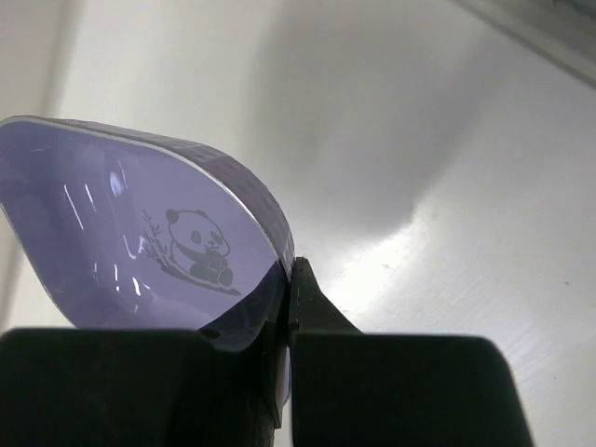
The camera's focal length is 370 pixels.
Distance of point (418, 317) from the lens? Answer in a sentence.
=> Along the camera's viewing axis, point (418, 317) is 27.7 cm out.
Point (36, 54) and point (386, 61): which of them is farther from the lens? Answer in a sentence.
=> Ranking point (36, 54) and point (386, 61) by depth, the farther comes out as point (36, 54).
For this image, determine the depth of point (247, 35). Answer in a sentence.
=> From where the picture was taken, point (247, 35) is about 28.0 cm away.
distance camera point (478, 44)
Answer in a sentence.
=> The z-distance from the camera to point (478, 44) is 22.0 cm.
